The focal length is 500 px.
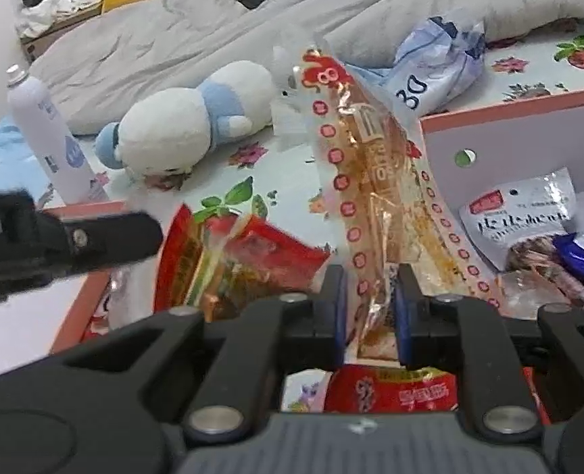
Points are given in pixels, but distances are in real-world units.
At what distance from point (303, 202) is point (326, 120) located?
41.6 centimetres

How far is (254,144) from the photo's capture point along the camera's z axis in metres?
0.68

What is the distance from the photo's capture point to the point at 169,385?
76 mm

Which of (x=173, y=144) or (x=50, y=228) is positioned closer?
(x=50, y=228)

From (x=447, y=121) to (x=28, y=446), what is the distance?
412 mm

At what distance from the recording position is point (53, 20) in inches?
66.96

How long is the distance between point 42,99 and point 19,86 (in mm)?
35

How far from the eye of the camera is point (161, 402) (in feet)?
0.24

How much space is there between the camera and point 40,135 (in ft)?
1.86

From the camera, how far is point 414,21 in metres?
0.69

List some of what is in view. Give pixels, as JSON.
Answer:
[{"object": "red snack pack", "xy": [236, 265]}]

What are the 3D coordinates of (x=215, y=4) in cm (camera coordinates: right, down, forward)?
(-17.9, -49.4, 99.5)

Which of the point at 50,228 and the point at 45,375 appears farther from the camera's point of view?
the point at 50,228

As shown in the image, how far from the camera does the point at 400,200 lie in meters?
0.14

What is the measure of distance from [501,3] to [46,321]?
762 mm

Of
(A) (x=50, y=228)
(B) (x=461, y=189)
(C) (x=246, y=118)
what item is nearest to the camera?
(A) (x=50, y=228)

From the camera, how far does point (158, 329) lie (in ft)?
0.29

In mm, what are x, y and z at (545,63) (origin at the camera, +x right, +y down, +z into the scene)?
(366, -247, 629)
